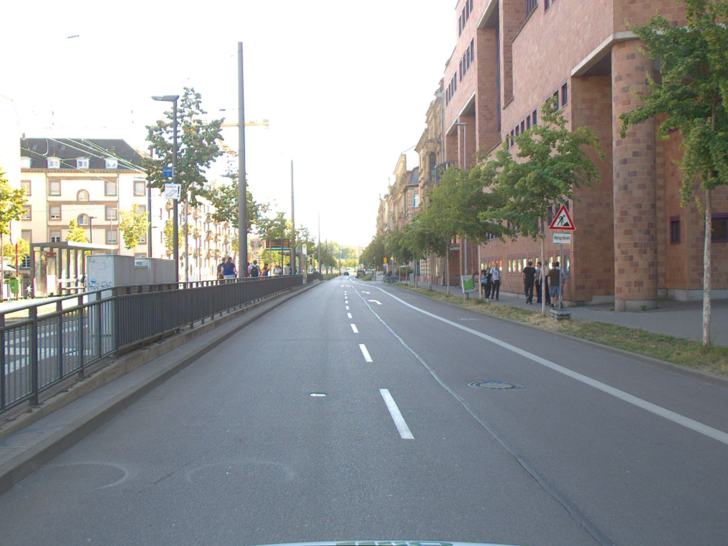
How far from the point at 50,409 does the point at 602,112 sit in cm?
2544

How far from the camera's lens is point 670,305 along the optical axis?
24921 mm

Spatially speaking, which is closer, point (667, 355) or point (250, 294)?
point (667, 355)

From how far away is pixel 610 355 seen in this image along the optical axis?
46.9 ft

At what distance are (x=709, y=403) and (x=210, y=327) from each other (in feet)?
37.4

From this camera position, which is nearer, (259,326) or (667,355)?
(667,355)

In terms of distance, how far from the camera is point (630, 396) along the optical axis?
9494mm

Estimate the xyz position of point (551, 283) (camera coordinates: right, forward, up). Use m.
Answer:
(7.15, 28.12, -0.37)

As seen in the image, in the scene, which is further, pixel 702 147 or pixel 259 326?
pixel 259 326

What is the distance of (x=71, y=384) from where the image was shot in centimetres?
819

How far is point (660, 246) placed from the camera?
28.4 meters

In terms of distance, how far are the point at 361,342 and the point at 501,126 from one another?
28018mm

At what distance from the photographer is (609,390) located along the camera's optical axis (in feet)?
32.9

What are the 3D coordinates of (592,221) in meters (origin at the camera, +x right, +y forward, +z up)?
(8.78, 28.35, 1.88)

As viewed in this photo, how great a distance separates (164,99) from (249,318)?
867 cm

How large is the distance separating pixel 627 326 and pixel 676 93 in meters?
6.85

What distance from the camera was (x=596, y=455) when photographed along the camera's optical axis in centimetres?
640

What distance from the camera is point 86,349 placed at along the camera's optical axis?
8.72 meters

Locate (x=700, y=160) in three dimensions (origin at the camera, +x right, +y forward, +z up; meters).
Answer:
(6.08, 13.31, 1.93)

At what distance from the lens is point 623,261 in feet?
79.0

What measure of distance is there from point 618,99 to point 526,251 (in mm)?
12816

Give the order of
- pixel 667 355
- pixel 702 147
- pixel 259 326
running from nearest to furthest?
1. pixel 702 147
2. pixel 667 355
3. pixel 259 326

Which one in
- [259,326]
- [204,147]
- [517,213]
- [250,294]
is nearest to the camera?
[204,147]
